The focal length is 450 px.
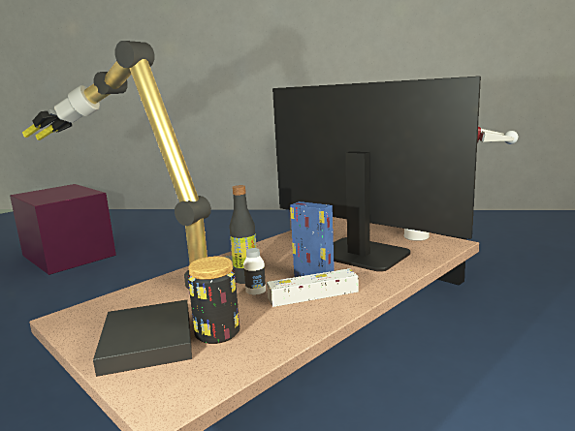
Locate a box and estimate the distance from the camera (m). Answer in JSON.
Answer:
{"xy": [312, 287], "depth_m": 0.968}

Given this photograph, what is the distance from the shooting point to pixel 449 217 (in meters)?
1.035

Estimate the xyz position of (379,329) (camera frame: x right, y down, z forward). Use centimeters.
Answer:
(42.1, 52.2, 206.4)

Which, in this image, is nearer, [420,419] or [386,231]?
[386,231]

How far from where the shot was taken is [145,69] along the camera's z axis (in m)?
0.986

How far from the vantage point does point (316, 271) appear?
1053 millimetres

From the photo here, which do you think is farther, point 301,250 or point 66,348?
point 301,250

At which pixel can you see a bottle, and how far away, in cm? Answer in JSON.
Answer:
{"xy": [254, 272], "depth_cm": 100.4}

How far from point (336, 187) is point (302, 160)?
0.134 metres

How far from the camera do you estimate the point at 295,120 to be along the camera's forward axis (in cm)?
125.6

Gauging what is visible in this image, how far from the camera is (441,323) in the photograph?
208.2 cm

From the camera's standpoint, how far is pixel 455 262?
1173mm

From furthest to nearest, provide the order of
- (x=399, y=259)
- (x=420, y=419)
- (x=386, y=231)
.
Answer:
(x=420, y=419) > (x=386, y=231) > (x=399, y=259)

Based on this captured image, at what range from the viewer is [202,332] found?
0.821 meters

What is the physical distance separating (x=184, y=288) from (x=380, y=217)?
51.6cm

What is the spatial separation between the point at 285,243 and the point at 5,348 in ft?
5.190

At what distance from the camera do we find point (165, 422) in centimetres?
63.6

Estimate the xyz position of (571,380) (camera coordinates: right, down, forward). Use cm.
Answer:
(104.0, 60.3, 164.8)

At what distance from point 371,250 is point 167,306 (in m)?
0.569
